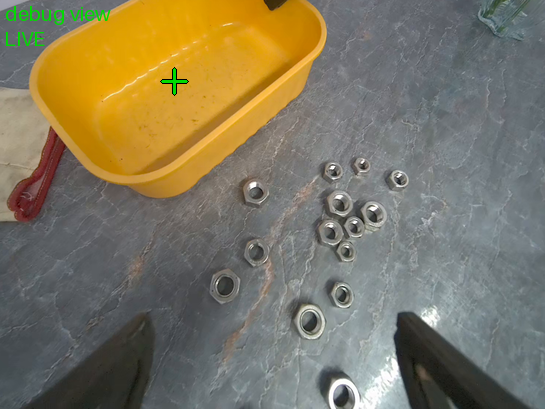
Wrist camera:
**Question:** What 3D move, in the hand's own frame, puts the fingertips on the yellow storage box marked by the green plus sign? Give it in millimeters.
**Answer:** left 111 mm; up 58 mm; forward 244 mm

